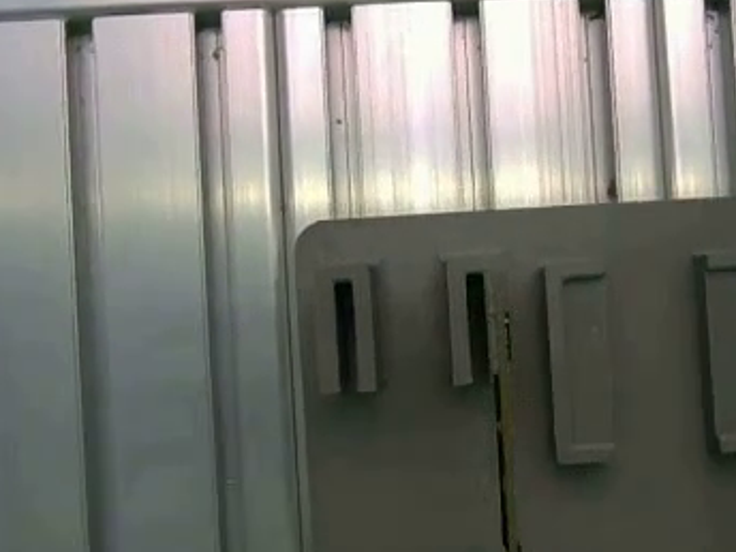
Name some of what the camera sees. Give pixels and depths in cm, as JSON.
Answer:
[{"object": "table", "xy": [103, 294], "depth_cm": 27.0}]

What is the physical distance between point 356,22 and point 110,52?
7.7 centimetres

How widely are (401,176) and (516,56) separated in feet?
0.171

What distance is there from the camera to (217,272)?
0.268 metres

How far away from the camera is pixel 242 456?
264mm

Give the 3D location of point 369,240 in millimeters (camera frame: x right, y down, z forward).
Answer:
(1, -10, 255)

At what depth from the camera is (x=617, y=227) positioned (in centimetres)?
24.9

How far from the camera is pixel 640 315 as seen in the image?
9.73 inches

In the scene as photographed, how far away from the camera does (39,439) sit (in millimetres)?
269

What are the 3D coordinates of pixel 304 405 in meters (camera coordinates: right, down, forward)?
(-0.018, 0.039, 0.257)

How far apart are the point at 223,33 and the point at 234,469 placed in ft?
0.443

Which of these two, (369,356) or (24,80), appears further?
(24,80)

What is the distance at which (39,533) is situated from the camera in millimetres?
268

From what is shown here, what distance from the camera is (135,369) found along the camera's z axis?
0.268m

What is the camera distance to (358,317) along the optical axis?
23.6 cm

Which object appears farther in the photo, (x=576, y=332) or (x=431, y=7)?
(x=431, y=7)

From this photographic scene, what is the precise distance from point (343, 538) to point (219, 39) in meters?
0.160
